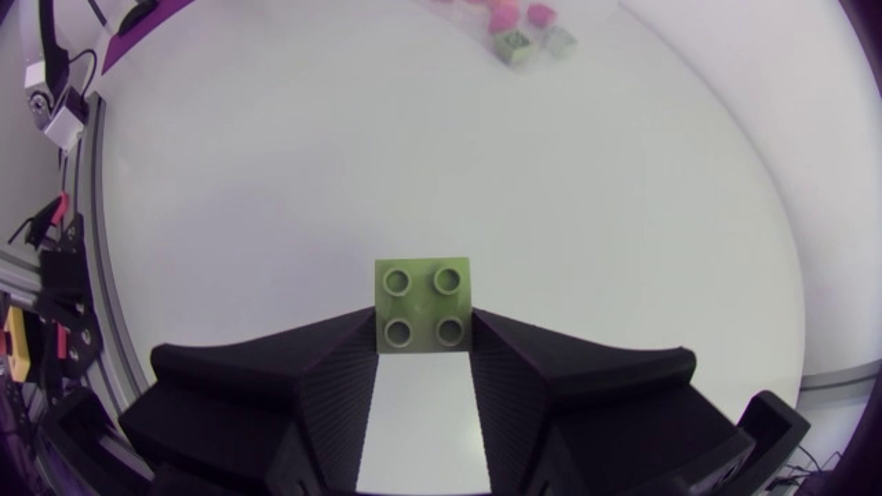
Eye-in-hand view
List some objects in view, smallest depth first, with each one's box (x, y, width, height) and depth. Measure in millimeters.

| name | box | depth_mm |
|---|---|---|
| pink toy brick | [526, 3, 31, 26] | 230 |
| pink toy brick | [488, 4, 32, 30] | 245 |

